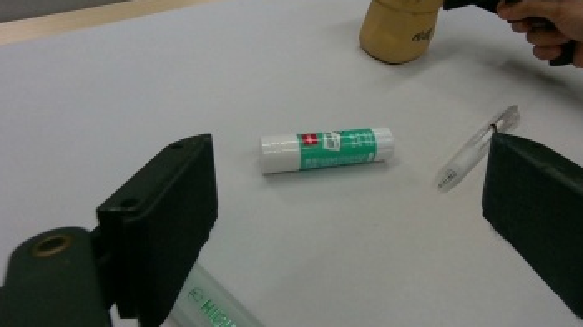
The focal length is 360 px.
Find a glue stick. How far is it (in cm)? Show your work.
Location: (296, 151)
Edge pixels: (261, 155), (393, 142)
Apparent span = sqrt((393 - 261)^2 + (155 - 142)^2) = 133 px
Physical span ≈ 9.6 cm
Distance = focal length * physical span / apparent span = 360 * 9.6 / 133 = 26.0 cm
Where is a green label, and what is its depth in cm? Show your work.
Location: (341, 148)
Edge pixels: (301, 151), (375, 143)
Apparent span = sqrt((375 - 301)^2 + (151 - 143)^2) = 74 px
Physical span ≈ 5.5 cm
Distance = focal length * physical span / apparent span = 360 * 5.5 / 74 = 26.8 cm
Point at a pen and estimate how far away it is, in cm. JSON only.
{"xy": [465, 160], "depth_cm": 29.3}
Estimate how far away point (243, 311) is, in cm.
17.7
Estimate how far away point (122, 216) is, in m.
0.06
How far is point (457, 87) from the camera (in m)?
0.38
